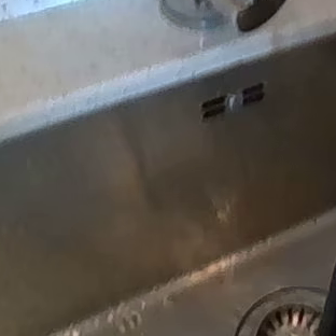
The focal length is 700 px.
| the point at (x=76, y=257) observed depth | 53 cm |
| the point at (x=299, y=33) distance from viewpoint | 48 cm |
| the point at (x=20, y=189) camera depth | 47 cm |
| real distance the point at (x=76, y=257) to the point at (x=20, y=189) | 8 cm |
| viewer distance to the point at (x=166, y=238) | 55 cm |
